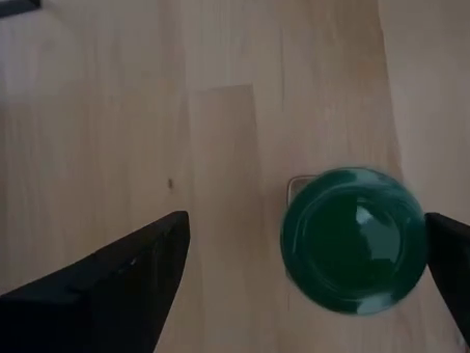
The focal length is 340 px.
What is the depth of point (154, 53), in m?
0.22
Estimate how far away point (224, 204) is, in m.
0.21
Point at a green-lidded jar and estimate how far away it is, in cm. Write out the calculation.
Location: (353, 232)
Opposite edges: (353, 168), (353, 314)
Span in the image = 314 - 168 = 146 px
True span ≈ 4.1 cm
Depth = focal length · true span / span in the image = 340 · 4.1 / 146 = 9.5 cm
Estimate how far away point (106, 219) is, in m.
0.21
